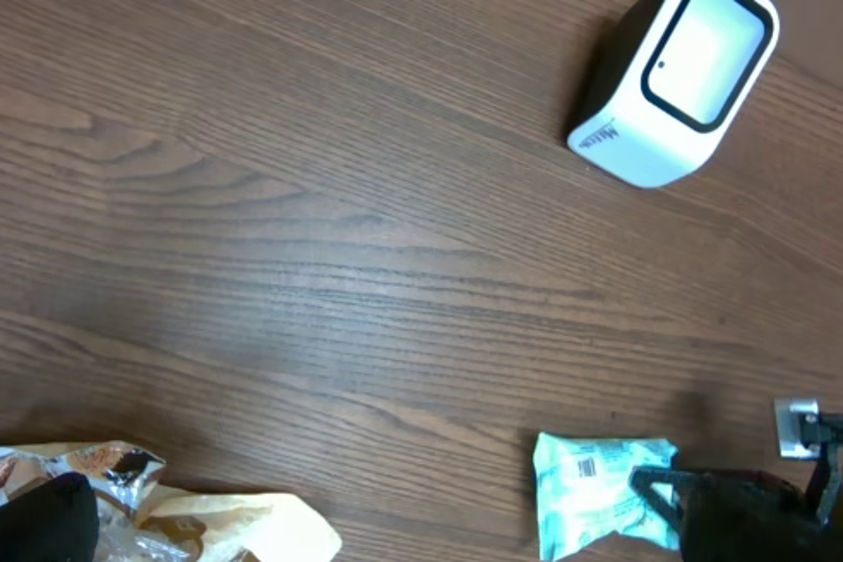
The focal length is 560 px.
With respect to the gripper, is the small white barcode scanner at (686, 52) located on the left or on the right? In this image, the small white barcode scanner at (686, 52) sits on the gripper's right.
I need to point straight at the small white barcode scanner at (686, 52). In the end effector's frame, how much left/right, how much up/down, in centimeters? Aligning the claw with the small white barcode scanner at (686, 52) in the tool frame takes 19.9 cm right and 6.5 cm up.
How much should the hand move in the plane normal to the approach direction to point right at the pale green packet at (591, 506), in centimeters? Aligning the claw with the pale green packet at (591, 506) in the gripper's frame takes 15.0 cm right and 23.1 cm down.
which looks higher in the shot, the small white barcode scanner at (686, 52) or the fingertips The small white barcode scanner at (686, 52) is higher in the shot.
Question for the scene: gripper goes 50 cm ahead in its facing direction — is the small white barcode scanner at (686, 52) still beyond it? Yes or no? No.
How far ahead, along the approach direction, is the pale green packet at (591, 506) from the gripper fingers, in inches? In the pointing direction, the distance still to close between the jaws and the pale green packet at (591, 506) is 8.9 in.
